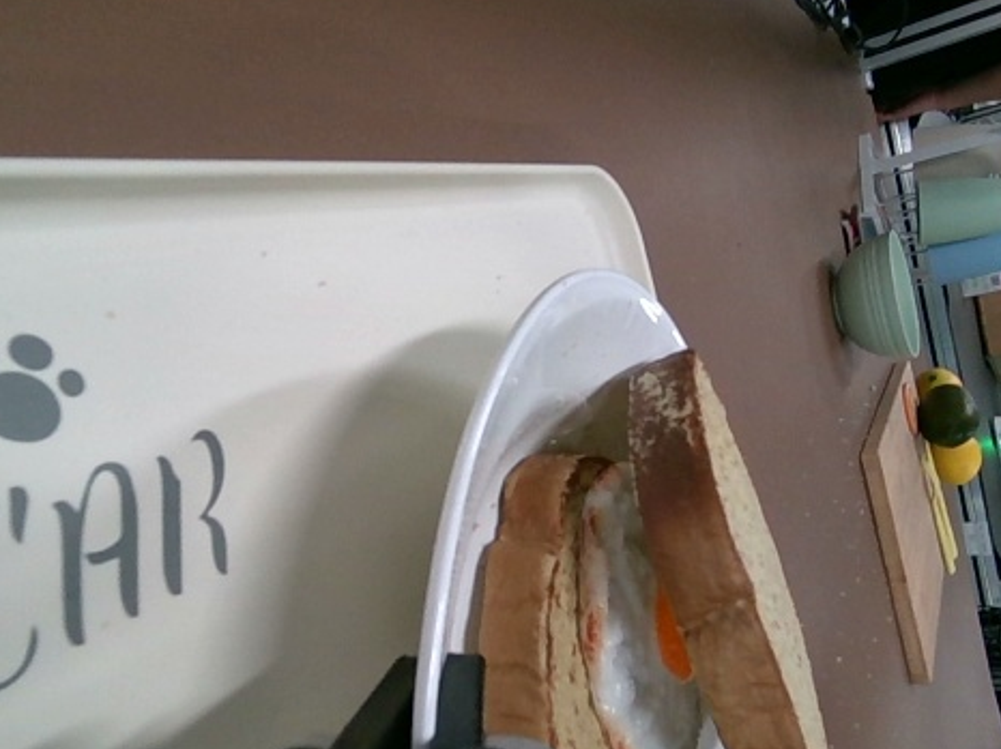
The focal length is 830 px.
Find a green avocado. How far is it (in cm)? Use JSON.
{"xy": [948, 413], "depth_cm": 96.5}
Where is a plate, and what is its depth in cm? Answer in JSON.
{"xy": [598, 325], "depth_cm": 23.2}
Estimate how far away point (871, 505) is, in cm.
75.8
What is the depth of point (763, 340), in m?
0.548
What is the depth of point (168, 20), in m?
0.190
